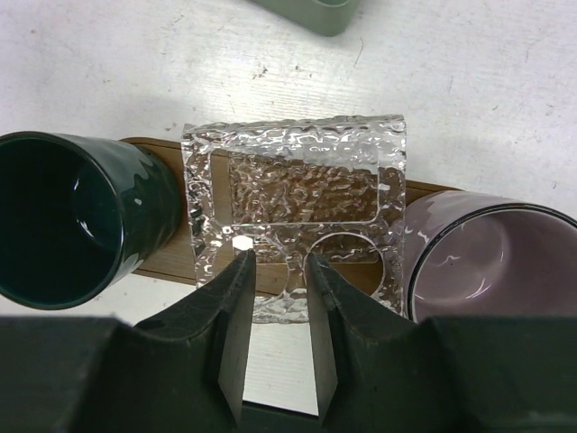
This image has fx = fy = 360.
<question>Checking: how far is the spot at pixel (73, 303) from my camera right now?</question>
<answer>17.6 cm</answer>
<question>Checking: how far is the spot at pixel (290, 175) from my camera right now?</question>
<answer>16.0 cm</answer>
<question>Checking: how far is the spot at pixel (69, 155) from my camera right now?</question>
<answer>21.6 cm</answer>
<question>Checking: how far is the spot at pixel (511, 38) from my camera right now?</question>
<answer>24.1 cm</answer>
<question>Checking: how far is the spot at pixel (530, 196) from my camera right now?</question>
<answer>25.6 cm</answer>
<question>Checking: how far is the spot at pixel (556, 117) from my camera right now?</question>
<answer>24.7 cm</answer>
